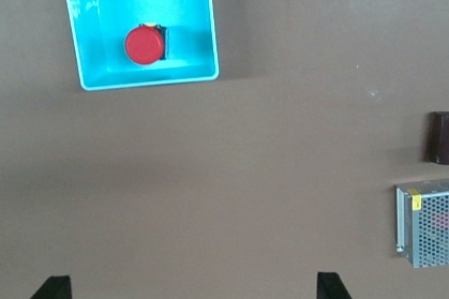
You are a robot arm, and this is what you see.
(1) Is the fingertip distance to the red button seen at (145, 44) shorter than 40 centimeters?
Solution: yep
